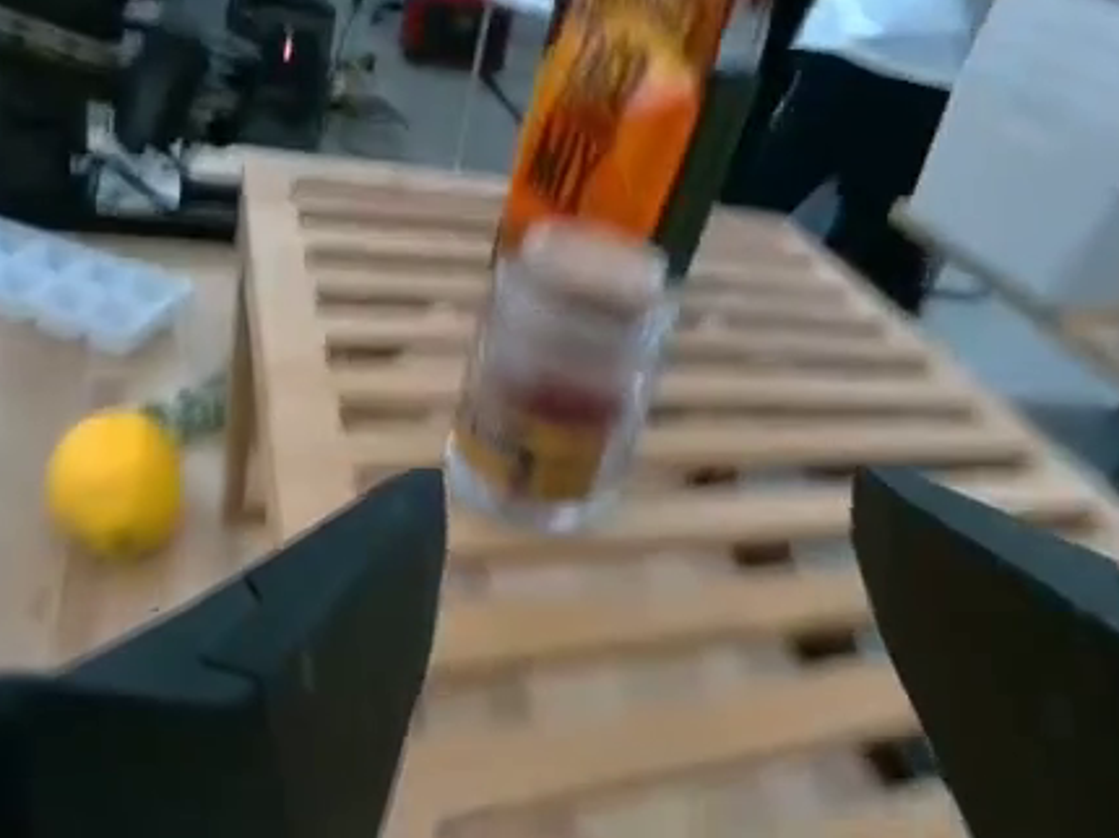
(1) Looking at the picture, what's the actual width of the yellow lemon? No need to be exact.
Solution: 2 inches
